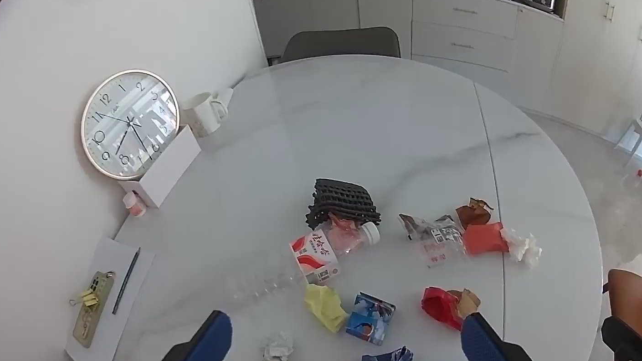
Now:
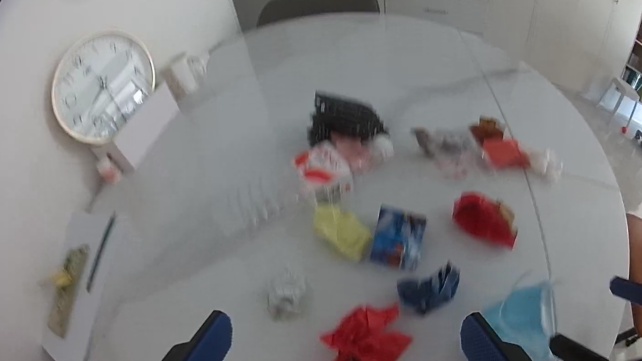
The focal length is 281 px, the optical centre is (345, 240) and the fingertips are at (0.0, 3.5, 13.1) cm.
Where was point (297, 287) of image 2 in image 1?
[286, 348]
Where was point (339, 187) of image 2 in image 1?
[327, 271]
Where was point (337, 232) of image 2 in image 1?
[321, 308]
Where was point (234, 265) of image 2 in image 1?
[238, 321]
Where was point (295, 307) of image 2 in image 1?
out of view
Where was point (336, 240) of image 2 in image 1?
[320, 315]
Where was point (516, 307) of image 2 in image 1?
out of view
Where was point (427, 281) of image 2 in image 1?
[387, 357]
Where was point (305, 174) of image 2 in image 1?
[299, 260]
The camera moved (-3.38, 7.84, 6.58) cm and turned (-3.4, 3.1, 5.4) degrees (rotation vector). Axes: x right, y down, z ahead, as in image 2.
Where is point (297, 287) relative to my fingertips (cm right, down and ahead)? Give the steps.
Match in image 1: (286, 348)
Lens distortion: too large to triangulate
Estimated depth ≈ 27.2 cm
Right of the camera ≈ -4.7 cm
Down from the camera ≈ 4.7 cm
Offset = (right, down, depth) − fingertips = (-4.7, 4.7, 27.2) − (0.0, 3.5, 13.1) = (-4.7, 1.2, 14.1) cm
Would closing now pinch that exact spot? no
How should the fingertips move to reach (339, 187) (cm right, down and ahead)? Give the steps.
Match in image 1: (327, 271)
Lens distortion: small
Without the rotation = (327, 271) rotated by (3.4, -3.1, -5.4) degrees = (314, 257)
Shift in y = 257 − 187 = 70 px
Pixels from centre = 257 − 240 = 17 px
Depth = (focal length × move down − pixels from centre × move ahead) ÷ shift = (281 × 7.84 − 17 × 6.58) ÷ 70 = (2203.04 − 111.86) ÷ 70 = 2091.18 ÷ 70 = 29.9 cm
Right of the camera = (x − centre x) × depth ÷ focal length = (339 − 345) × 29.9 ÷ 281 = -0.6 cm
Down from the camera = (y − centre y) × depth ÷ focal length = (187 − 240) × 29.9 ÷ 281 = -5.6 cm
Offset = (right, down, depth) − fingertips = (-0.6, -5.6, 29.9) − (0.0, 3.5, 13.1) = (-0.6, -9.1, 16.8) cm
Would closing now pinch that exact spot? no
